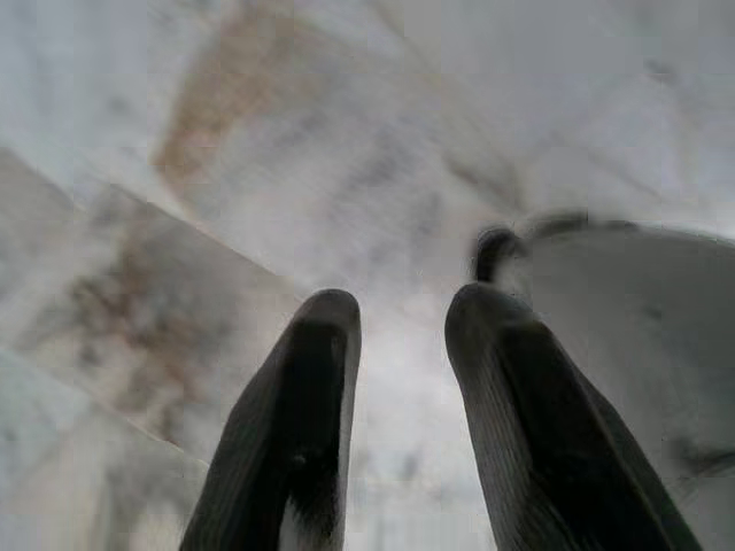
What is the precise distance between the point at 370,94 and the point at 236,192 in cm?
22.2

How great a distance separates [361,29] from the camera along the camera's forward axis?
1.939 feet

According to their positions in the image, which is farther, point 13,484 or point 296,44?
point 13,484

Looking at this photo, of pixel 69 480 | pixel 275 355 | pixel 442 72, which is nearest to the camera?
pixel 275 355

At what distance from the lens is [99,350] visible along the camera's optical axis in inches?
27.53

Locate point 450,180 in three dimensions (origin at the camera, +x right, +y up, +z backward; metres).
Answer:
(0.104, 0.122, -0.602)

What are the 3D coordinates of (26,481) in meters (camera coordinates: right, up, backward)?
(-0.579, -0.348, -0.781)

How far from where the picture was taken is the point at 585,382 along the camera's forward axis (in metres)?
0.066

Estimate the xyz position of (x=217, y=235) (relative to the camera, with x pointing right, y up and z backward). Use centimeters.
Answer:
(-21.3, 5.5, -64.7)

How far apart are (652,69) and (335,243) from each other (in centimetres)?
45.0

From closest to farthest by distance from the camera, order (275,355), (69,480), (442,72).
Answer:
1. (275,355)
2. (442,72)
3. (69,480)

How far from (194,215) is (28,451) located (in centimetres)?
51.0

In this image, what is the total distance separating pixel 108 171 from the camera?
658mm

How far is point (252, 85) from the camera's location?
2.017 feet

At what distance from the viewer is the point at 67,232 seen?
0.679 metres

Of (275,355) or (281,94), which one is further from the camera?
(281,94)

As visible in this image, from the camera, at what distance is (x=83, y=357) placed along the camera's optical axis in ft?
2.317

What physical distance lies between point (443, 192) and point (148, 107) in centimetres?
42.1

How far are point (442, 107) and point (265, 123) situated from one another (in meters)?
0.234

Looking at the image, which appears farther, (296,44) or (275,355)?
(296,44)

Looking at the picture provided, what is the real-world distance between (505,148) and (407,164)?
127 millimetres

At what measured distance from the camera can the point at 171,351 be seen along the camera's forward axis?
680 millimetres

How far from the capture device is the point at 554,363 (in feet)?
0.218
